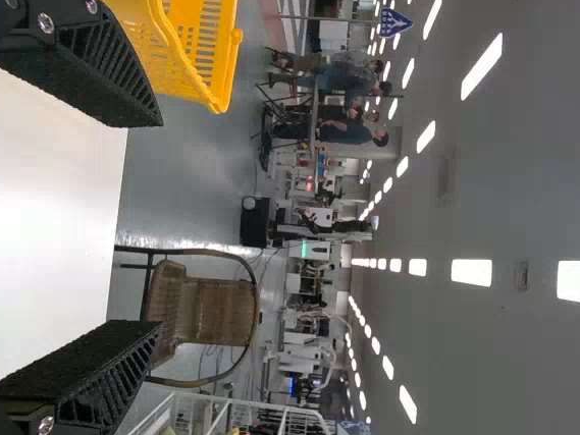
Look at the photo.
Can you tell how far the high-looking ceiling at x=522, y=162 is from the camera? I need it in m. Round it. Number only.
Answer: 3.5
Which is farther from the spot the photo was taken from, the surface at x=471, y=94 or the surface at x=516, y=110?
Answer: surface at x=471, y=94
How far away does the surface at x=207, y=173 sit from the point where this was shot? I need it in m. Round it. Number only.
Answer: 3.4
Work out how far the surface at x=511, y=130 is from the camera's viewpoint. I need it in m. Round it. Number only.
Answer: 3.8
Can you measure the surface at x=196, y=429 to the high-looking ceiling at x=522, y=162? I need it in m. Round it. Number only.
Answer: 3.7
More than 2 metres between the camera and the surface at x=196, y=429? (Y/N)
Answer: Y
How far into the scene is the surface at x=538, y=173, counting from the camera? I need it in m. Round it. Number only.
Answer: 3.2
